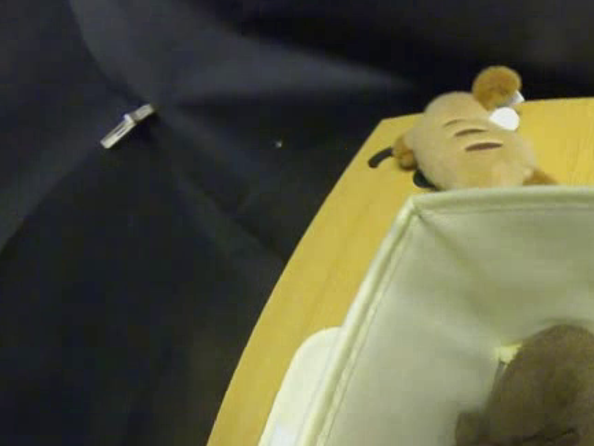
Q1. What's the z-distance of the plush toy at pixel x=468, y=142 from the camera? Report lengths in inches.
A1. 15.6

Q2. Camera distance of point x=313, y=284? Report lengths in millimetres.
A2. 459

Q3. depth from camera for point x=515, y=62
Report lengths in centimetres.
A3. 52.0

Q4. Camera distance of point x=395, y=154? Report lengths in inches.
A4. 20.4

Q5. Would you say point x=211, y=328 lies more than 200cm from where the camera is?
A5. No.

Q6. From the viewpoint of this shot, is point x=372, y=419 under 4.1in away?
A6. No.

